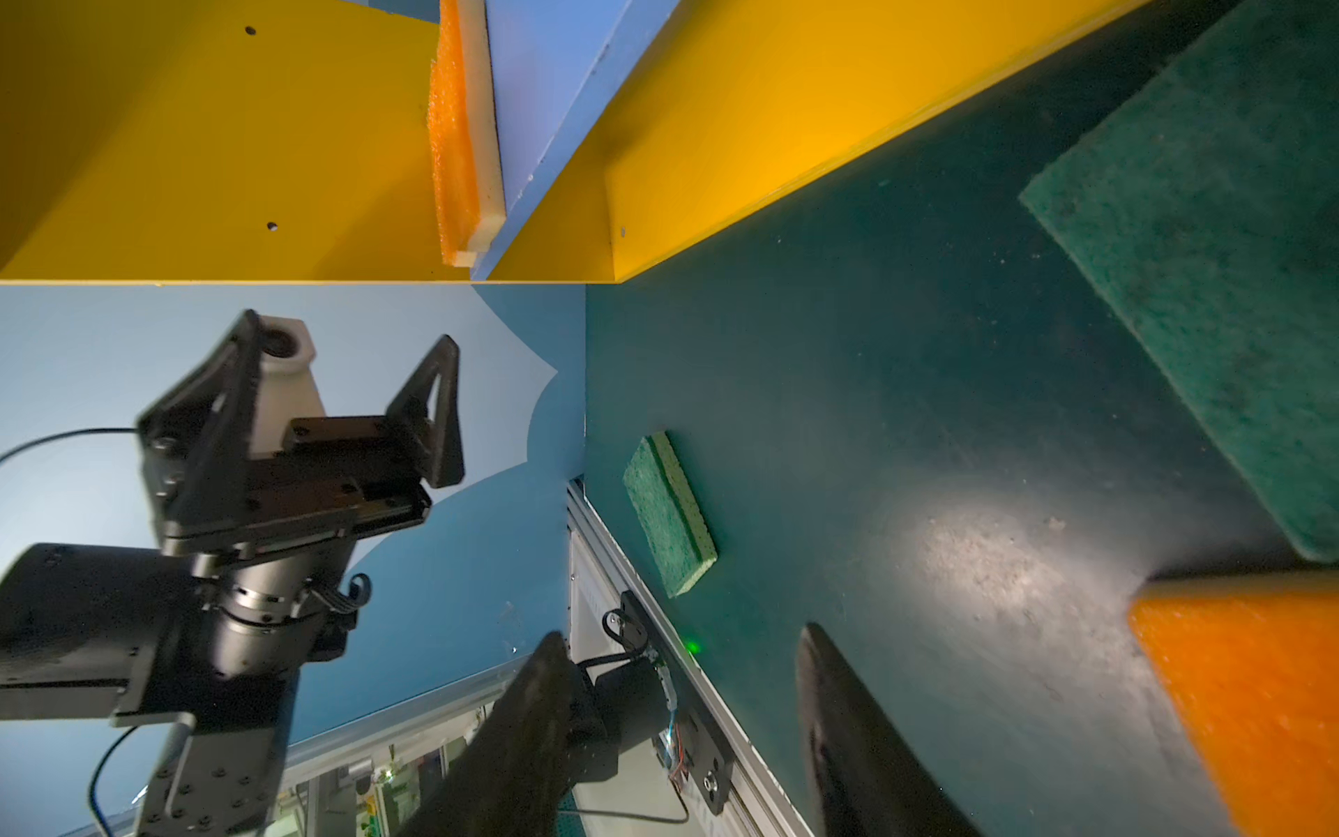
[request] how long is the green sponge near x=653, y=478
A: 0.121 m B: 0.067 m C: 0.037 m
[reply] A
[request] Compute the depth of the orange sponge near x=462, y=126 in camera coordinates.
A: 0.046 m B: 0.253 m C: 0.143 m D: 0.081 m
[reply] B
